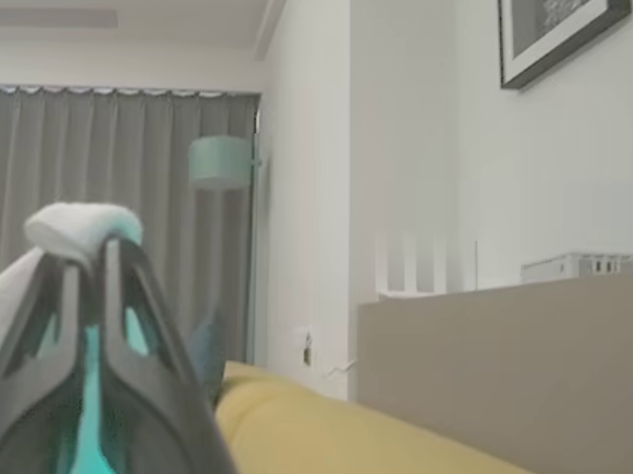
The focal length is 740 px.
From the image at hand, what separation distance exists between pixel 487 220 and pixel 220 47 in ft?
8.069

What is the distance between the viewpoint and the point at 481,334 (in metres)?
1.202

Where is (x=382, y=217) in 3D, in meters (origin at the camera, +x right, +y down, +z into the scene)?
(0.157, -0.051, 2.036)

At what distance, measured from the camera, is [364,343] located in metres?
1.846

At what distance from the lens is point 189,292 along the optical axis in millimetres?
3838

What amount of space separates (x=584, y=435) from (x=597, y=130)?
2.352ft

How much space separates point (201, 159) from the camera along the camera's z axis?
341.7 centimetres

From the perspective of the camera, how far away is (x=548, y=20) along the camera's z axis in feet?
5.271

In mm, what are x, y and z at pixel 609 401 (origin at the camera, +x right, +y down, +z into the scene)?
(285, 166, 872)

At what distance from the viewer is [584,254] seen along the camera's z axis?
1.123m

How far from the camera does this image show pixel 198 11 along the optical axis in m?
3.615

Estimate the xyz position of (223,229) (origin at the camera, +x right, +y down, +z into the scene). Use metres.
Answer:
(-0.479, -0.037, 3.947)

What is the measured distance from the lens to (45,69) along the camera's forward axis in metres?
3.794

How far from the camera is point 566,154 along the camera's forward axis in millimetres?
1582
